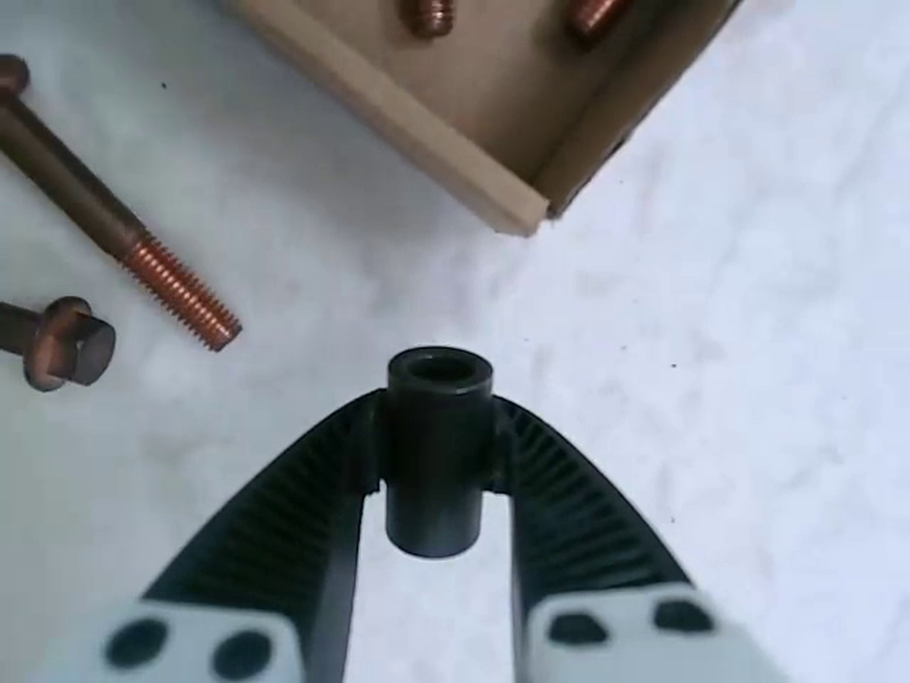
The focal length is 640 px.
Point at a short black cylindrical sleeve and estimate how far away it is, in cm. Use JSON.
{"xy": [438, 477], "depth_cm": 11.3}
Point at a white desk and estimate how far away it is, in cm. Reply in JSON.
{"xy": [740, 327], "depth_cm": 15.6}
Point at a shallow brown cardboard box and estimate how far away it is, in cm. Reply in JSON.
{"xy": [512, 199], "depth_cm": 10.1}
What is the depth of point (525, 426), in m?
0.116
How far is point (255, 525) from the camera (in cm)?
9.1
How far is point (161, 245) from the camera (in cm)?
13.5
